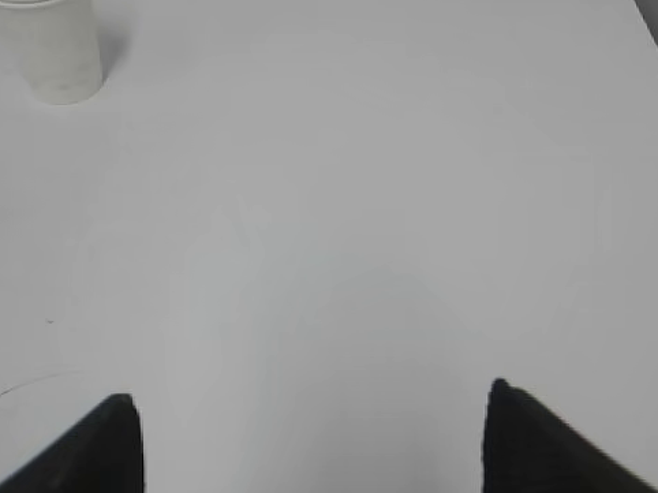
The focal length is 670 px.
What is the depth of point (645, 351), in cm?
37.4
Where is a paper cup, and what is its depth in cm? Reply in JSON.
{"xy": [47, 27], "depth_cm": 43.9}
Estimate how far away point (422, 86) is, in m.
0.506
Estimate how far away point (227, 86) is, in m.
0.504
